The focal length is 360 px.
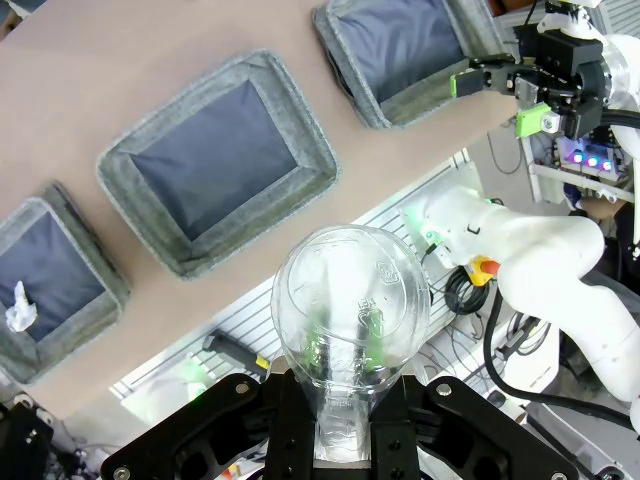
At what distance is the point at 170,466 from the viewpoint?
0.07m

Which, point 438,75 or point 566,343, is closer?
point 438,75

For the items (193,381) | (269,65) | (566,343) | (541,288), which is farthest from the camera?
(566,343)

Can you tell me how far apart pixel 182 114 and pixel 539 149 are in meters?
2.10

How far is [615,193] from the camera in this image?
1.33 metres

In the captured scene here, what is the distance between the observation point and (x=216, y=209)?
1.767 ft

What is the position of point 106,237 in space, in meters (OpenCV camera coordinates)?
(-0.336, -0.013, 0.494)

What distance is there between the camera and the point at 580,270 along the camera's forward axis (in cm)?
51.2

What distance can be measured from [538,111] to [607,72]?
0.14m

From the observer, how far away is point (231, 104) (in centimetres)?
48.9

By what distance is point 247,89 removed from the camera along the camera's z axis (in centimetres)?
48.8

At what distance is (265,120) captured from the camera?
1.690 feet

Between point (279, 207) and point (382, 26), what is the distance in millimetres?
346

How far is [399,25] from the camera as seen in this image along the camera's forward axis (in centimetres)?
52.4

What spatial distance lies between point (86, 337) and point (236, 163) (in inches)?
14.43

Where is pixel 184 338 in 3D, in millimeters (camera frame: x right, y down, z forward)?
(-310, 206, 753)

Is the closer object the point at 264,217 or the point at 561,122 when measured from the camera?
the point at 561,122
